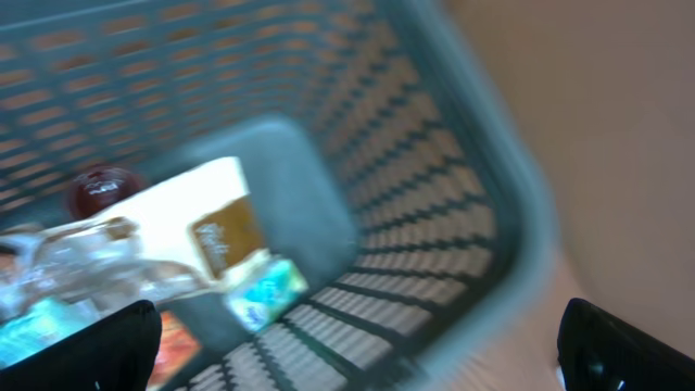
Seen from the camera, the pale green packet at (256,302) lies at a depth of 37.1 cm.
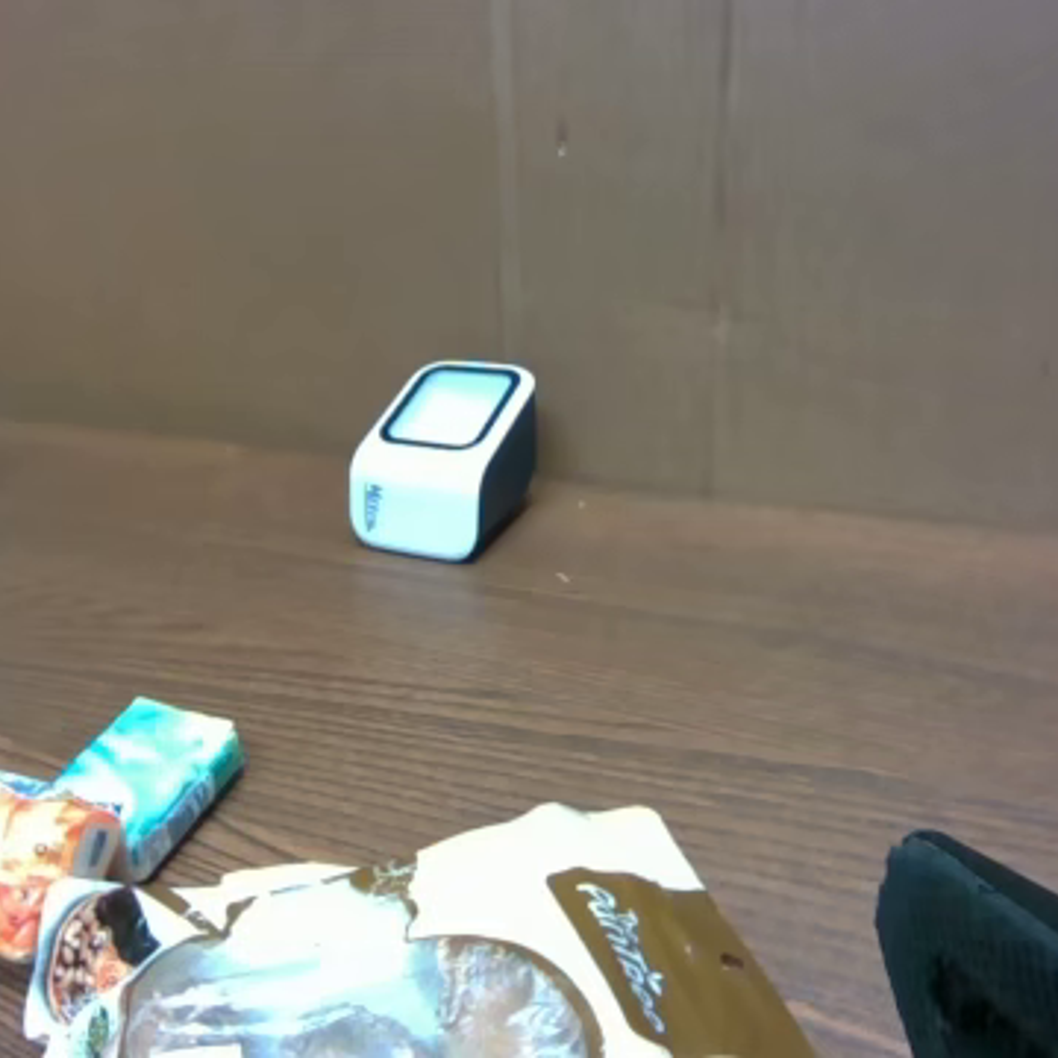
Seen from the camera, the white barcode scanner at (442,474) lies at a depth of 55.9 cm.
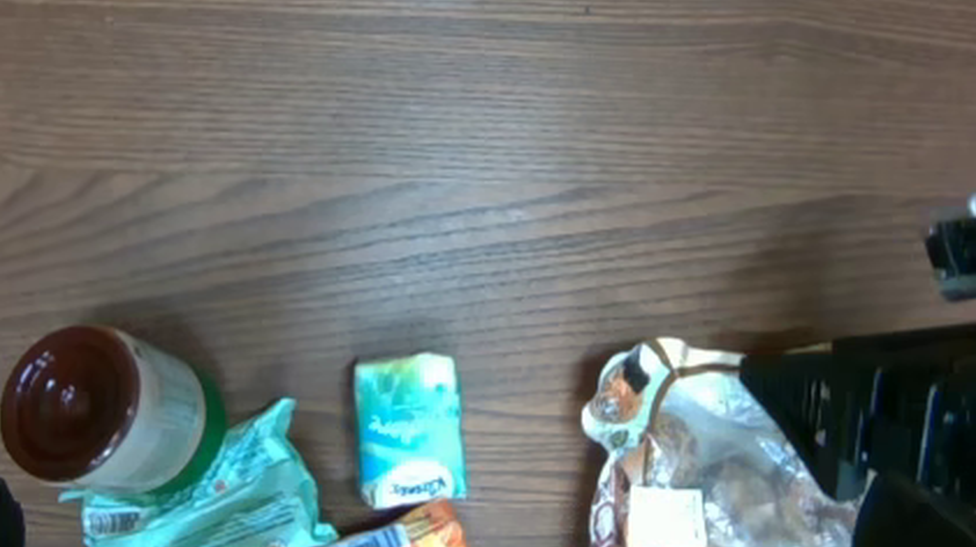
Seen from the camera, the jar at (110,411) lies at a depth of 29.9 cm.
